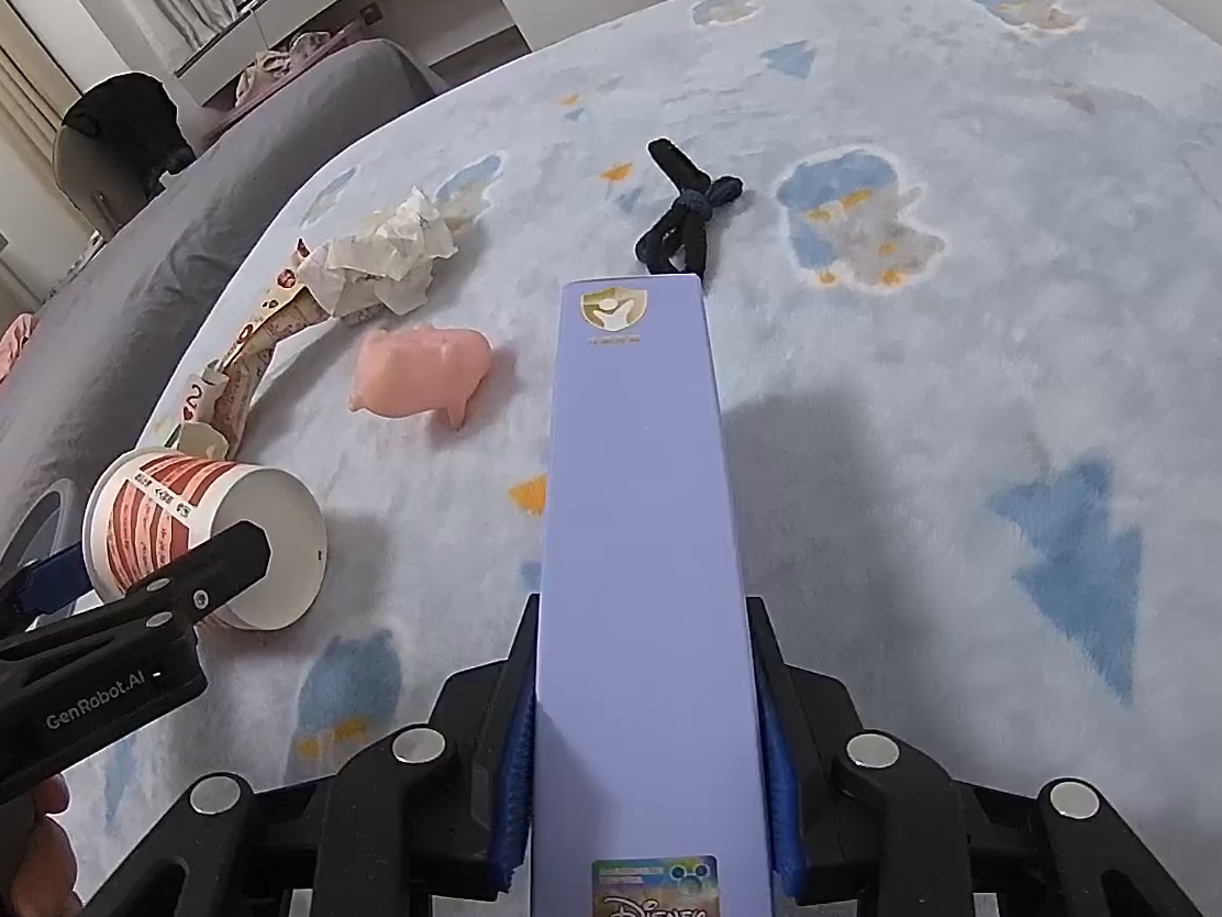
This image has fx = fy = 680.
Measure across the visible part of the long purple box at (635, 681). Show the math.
Actual size: about 3.1 cm
Endpoints: (536, 686), (753, 676)
Size in pixels = sqrt((753 - 536)^2 + (686 - 676)^2) = 217 px
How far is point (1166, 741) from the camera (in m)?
0.095
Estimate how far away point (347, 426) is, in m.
0.264
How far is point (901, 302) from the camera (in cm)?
18.4
